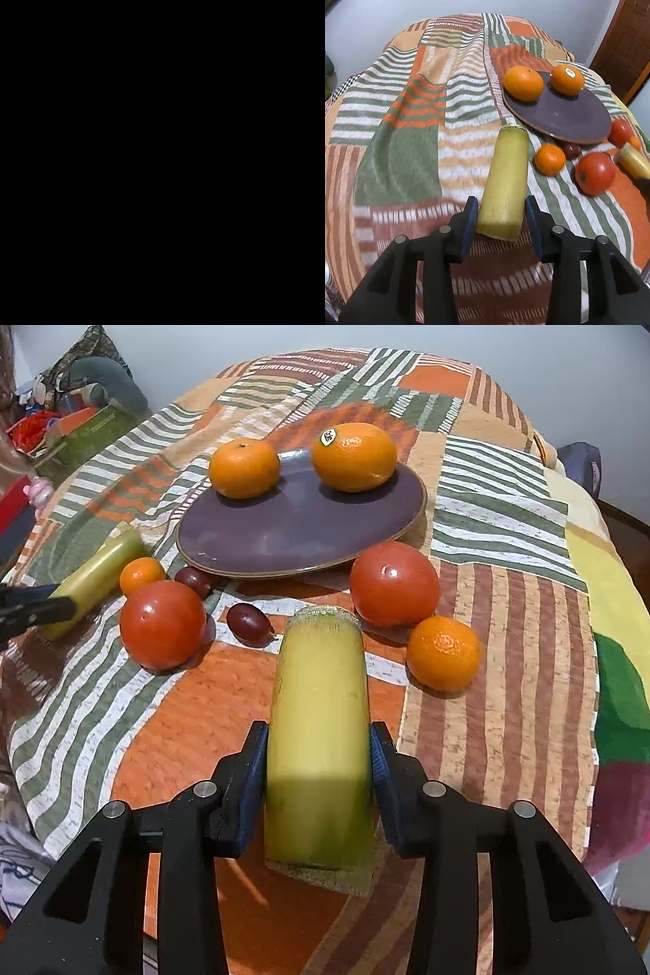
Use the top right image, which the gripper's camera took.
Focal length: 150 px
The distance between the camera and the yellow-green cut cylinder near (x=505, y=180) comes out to 121 millimeters.
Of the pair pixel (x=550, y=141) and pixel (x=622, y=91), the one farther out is pixel (x=622, y=91).
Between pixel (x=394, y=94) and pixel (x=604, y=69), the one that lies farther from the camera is pixel (x=604, y=69).
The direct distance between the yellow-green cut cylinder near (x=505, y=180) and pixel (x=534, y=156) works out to 64 millimeters.
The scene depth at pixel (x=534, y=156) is 168 millimeters.
